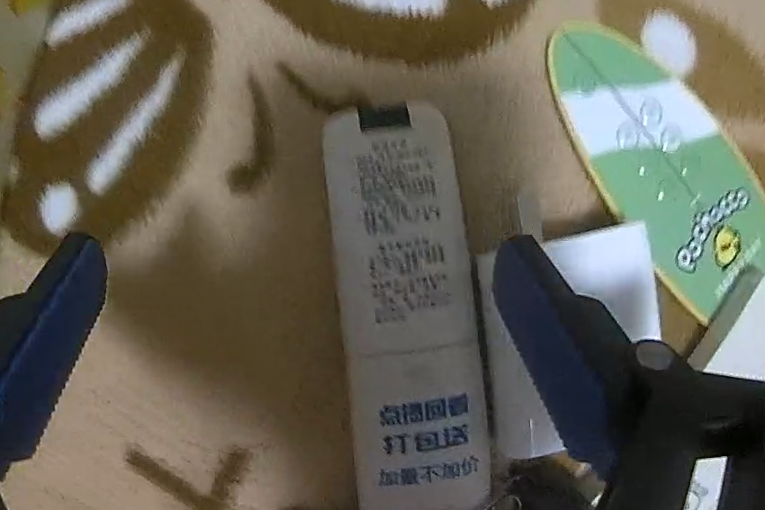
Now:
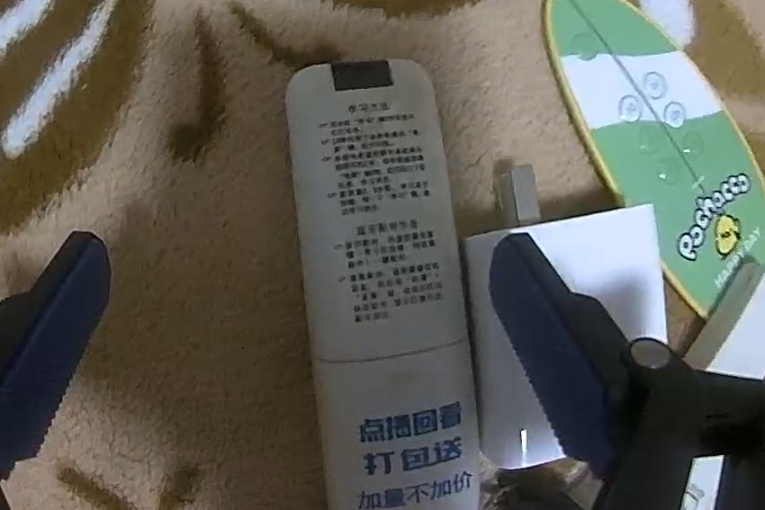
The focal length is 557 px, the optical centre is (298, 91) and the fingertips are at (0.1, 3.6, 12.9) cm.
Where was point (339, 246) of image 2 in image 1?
[363, 261]
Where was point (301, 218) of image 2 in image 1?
[334, 239]
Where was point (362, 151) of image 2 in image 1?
[383, 181]
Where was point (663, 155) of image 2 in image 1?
[661, 176]
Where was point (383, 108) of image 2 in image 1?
[402, 144]
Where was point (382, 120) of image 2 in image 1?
[401, 154]
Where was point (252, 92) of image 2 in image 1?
[295, 135]
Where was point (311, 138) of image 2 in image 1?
[341, 171]
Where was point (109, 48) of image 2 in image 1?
[175, 101]
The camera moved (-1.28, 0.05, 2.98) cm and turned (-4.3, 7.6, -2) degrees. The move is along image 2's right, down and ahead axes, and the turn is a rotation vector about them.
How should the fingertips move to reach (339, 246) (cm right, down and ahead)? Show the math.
In image 1: (363, 261)
Lens distortion: small
Without the rotation = (363, 261) rotated by (4.3, -7.6, 2) degrees = (283, 216)
Shift in x = 283 - 339 = -56 px
Pixels from centre = 283 - 298 = -15 px
Depth = (focal length * move right - pixels from centre * move ahead) / shift = (557 * (-1.28) - (-15) * 2.98) / (-56) = (-712.96 - (-44.7)) / (-56) = -668.26 / (-56) = 11.9 cm
Right of the camera = (x - centre x) * depth / focal length = (339 - 298) * 11.9 / 557 = 0.9 cm
Down from the camera = (y - centre y) * depth / focal length = (246 - 91) * 11.9 / 557 = 3.3 cm
From the fingertips = (right, down, depth) - fingertips = (0.9, 3.3, 11.9) - (0.1, 3.6, 12.9) = (0.8, -0.3, -1.0) cm
Between the fingers? yes
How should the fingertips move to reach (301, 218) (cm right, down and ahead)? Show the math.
In image 1: (334, 239)
Lens distortion: small
Without the rotation = (334, 239) rotated by (4.3, -7.6, 2) degrees = (256, 195)
Shift in x = 256 - 301 = -45 px
Pixels from centre = 256 - 298 = -42 px
Depth = (focal length * move right - pixels from centre * move ahead) / shift = (557 * (-1.28) - (-42) * 2.98) / (-45) = (-712.96 - (-125.16)) / (-45) = -587.8 / (-45) = 13.1 cm
Right of the camera = (x - centre x) * depth / focal length = (301 - 298) * 13.1 / 557 = 0.1 cm
Down from the camera = (y - centre y) * depth / focal length = (218 - 91) * 13.1 / 557 = 3.0 cm
From the fingertips = (right, down, depth) - fingertips = (0.1, 3.0, 13.1) - (0.1, 3.6, 12.9) = (0.0, -0.6, 0.2) cm
Between the fingers? yes
